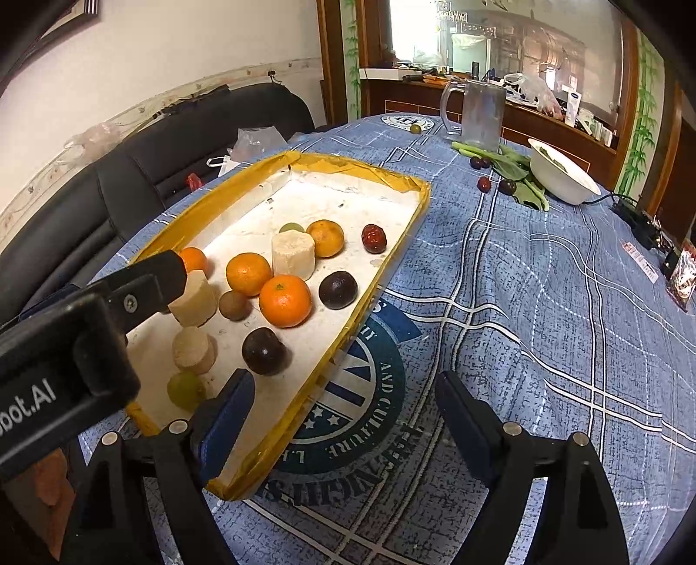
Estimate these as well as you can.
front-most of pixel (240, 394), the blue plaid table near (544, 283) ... Pixel (240, 394).
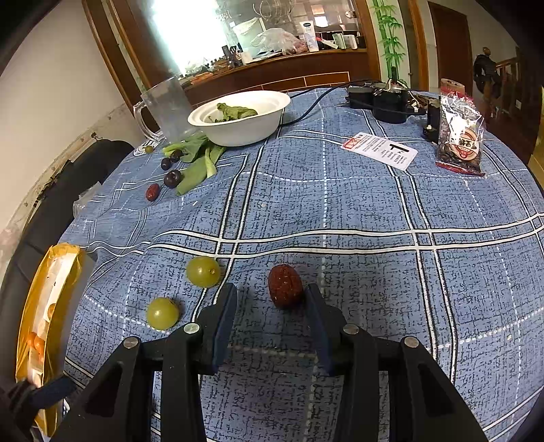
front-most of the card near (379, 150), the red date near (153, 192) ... The card.
